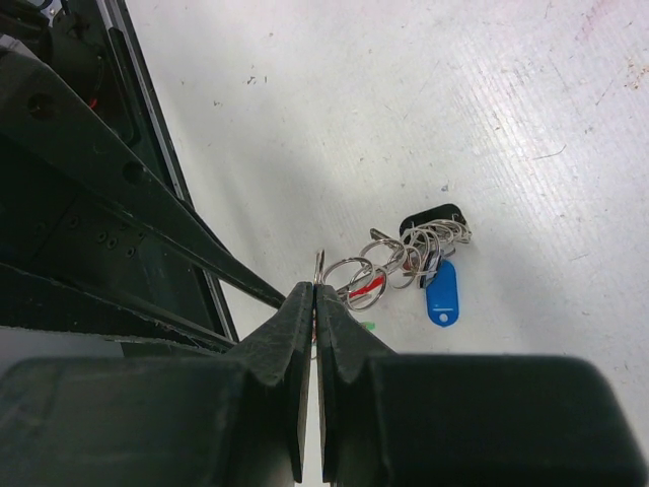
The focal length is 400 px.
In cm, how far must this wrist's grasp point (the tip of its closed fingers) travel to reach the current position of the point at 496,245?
17.5

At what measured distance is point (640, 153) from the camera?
237mm

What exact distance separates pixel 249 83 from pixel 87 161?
0.862 ft

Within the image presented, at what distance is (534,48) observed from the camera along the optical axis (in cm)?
26.0

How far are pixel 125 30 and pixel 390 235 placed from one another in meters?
0.369

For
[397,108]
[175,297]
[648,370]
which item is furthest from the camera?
[175,297]

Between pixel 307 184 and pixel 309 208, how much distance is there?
0.068ft

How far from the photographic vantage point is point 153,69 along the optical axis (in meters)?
0.412

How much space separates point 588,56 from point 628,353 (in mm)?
186

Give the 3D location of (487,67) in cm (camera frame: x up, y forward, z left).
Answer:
(12.1, 27.3, -11.4)

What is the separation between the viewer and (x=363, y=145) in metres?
0.314

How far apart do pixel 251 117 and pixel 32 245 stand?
9.88 inches

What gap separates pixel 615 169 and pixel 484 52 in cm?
11.5

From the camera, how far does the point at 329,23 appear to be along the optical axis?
1.068 feet

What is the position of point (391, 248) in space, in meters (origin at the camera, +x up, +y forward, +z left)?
(-0.004, 0.303, -0.053)

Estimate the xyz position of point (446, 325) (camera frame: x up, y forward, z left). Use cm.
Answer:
(-5.9, 28.6, -8.9)

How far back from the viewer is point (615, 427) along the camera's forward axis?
0.098ft

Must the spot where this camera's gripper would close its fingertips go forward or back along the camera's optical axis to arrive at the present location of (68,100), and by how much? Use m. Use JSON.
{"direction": "back", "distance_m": 0.032}

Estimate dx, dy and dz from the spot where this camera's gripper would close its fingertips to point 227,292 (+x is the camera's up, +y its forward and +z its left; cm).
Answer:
(-2.9, 22.7, 8.6)

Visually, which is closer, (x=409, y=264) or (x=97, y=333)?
(x=97, y=333)

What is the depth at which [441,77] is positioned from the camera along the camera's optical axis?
0.942ft

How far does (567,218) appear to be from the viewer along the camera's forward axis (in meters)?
0.254

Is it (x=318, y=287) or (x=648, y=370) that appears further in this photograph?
(x=648, y=370)

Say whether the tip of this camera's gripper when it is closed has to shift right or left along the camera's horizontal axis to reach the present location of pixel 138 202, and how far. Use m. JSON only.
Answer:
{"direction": "left", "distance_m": 0.061}

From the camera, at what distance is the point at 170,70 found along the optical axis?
402 millimetres

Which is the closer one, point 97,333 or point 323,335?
point 323,335

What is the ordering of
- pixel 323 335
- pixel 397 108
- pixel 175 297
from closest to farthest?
pixel 323 335, pixel 397 108, pixel 175 297
